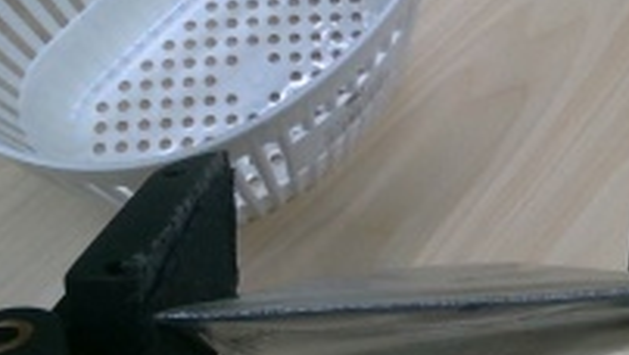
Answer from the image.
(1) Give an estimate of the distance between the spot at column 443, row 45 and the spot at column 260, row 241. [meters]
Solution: About 0.108 m apart.
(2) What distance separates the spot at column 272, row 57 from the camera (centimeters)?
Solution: Around 27.3 cm.
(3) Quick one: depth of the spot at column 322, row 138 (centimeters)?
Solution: Its depth is about 20.1 cm.
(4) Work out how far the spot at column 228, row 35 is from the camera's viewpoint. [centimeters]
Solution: 27.4 cm, roughly.
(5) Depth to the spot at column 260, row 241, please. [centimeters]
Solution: Somewhere near 25.4 cm.
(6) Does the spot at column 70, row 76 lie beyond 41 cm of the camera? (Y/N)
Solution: N
